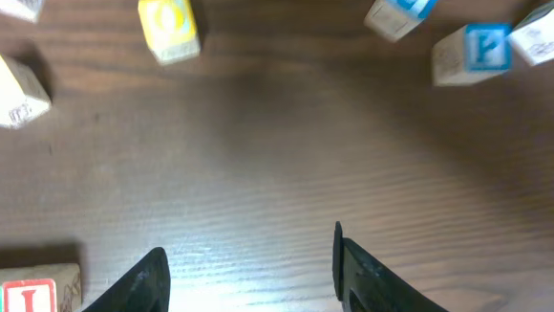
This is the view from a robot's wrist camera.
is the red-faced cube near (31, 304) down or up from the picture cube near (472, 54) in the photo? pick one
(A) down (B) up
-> (A) down
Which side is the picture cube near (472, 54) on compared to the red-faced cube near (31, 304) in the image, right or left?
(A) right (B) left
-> (A) right
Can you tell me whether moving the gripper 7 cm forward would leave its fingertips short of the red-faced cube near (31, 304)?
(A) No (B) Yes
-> (A) No
